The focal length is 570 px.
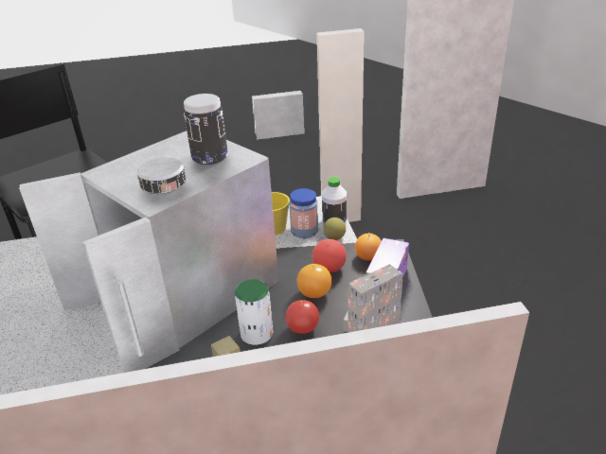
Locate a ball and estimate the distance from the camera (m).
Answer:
[334,228], 1.397 m

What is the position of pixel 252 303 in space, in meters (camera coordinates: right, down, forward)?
(-0.095, 0.143, 1.078)

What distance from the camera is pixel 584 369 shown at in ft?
6.54

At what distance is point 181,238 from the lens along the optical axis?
3.421 ft

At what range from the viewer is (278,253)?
139.6 centimetres

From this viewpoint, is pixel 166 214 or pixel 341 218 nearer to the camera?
pixel 166 214

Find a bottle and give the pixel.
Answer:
(333, 200)

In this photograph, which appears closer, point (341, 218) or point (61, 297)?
point (61, 297)

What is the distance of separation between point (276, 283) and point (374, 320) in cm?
31.3

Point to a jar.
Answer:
(303,213)

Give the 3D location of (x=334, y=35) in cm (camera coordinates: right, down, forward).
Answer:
(12.7, -77.0, 230.1)

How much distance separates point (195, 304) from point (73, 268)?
288 millimetres

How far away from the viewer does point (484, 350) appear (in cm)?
70.1

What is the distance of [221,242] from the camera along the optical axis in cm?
112.2

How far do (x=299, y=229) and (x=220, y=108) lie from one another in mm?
436

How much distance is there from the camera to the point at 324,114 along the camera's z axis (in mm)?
2480

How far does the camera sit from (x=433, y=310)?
7.458 feet

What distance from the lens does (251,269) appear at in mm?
1220

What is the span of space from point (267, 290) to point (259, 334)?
0.310 ft

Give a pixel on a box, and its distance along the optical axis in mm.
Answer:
[375, 299], 1033 mm

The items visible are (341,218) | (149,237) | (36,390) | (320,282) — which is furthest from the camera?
(341,218)
